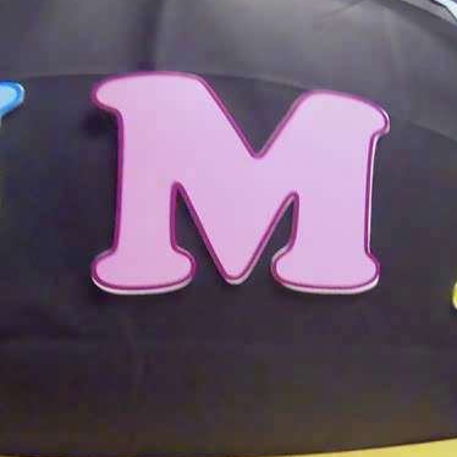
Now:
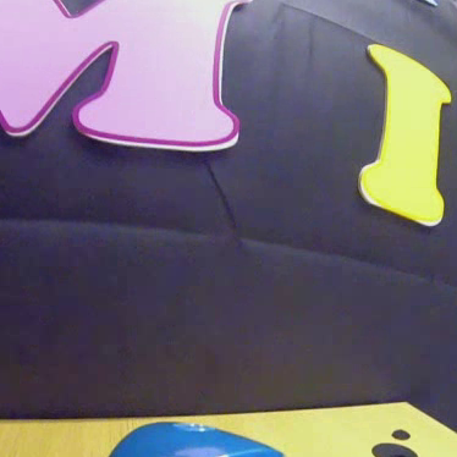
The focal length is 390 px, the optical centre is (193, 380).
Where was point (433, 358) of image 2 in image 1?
out of view
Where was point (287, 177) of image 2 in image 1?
[406, 302]
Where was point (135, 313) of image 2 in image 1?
[304, 393]
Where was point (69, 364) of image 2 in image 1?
[255, 424]
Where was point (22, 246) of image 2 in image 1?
[236, 355]
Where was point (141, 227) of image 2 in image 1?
[314, 343]
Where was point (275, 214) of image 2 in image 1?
[396, 328]
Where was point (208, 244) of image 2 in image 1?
[354, 351]
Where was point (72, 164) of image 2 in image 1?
[273, 304]
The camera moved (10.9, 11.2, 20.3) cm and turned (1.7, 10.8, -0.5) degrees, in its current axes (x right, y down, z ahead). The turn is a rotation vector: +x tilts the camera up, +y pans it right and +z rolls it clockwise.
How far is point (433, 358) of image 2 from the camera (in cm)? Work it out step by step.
In image 1: out of view, so can't triangulate
Estimated depth ≈ 47.5 cm
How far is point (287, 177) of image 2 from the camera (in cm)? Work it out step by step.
In image 1: (406, 302)
Lens distortion: too large to triangulate
Estimated depth ≈ 31.2 cm
